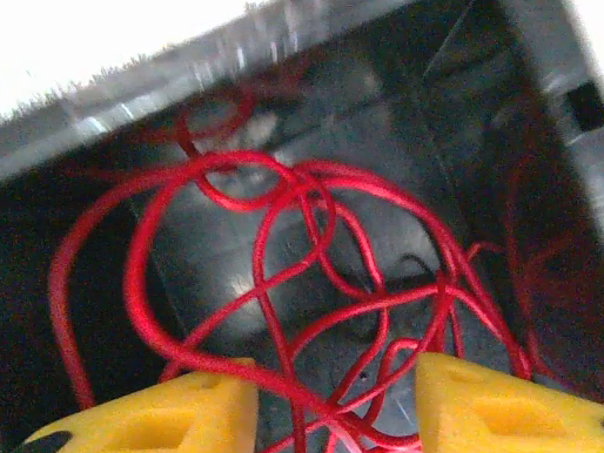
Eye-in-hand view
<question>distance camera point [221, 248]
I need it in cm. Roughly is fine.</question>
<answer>15</answer>
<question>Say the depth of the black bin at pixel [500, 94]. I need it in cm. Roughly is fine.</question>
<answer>8</answer>
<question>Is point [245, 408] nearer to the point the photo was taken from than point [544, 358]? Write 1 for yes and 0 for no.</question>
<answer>1</answer>
